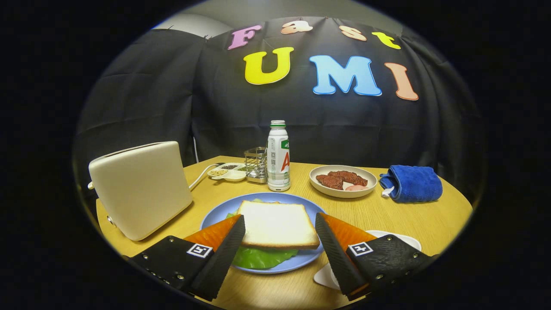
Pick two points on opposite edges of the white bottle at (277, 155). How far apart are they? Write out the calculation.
Real size ~ 5.6 cm
Edge pixels: (266, 156), (289, 155)
Size in the image = sqrt((289 - 266)**2 + (156 - 155)**2) = 23 px
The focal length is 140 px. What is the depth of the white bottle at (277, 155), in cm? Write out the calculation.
Depth = focal length * real size / size in the image = 140 * 5.6 / 23 = 34.1 cm
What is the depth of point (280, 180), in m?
0.359
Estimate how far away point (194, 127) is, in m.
0.906
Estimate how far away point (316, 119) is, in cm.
64.2
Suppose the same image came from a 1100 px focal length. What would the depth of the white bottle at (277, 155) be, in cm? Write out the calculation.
Depth = focal length * real size / size in the image = 1100 * 5.6 / 23 = 267.8 cm
